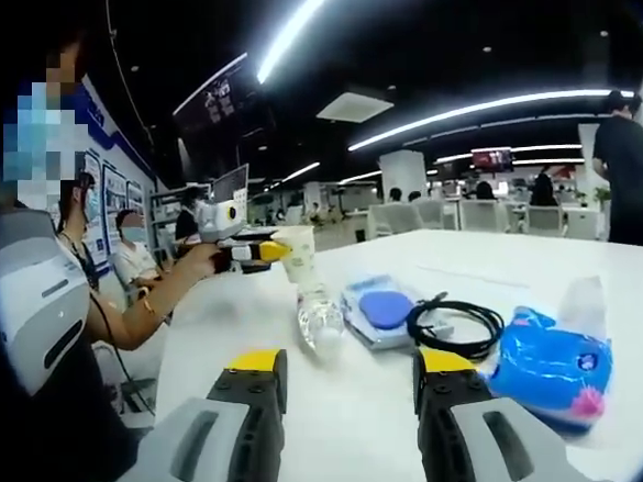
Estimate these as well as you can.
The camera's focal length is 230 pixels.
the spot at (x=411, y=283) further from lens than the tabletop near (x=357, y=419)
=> yes
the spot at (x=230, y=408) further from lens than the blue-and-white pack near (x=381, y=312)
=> no
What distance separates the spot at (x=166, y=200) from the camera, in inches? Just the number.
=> 175
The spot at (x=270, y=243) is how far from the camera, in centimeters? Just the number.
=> 37
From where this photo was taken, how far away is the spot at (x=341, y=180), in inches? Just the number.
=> 204
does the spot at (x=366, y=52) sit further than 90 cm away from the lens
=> yes
